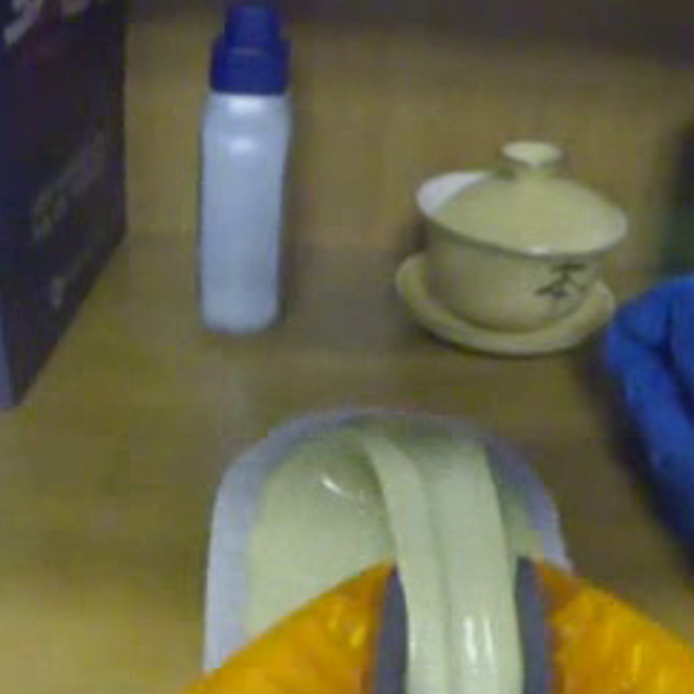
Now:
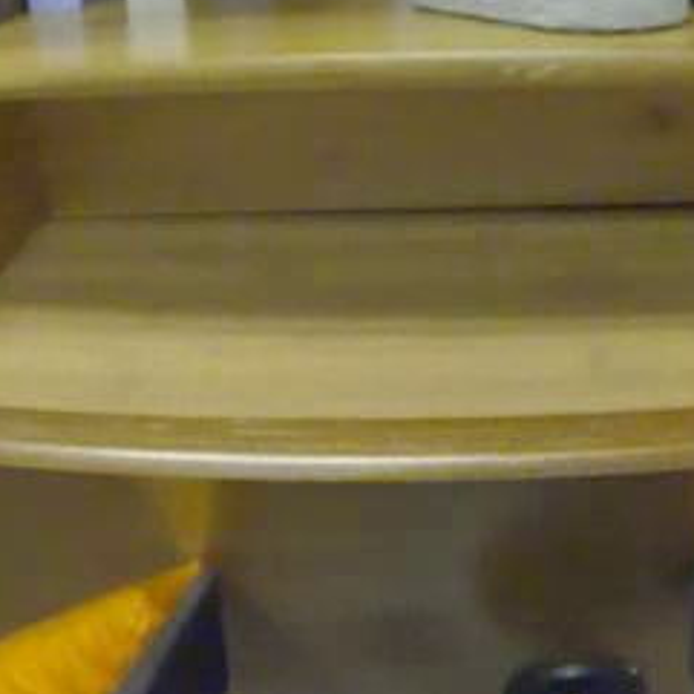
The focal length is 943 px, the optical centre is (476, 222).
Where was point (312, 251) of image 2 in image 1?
out of view
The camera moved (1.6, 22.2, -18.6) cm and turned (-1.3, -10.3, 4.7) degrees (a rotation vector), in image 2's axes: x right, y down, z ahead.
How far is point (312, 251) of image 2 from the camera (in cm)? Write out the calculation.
In image 1: out of view, so can't triangulate
Depth by eye ≈ 44.3 cm
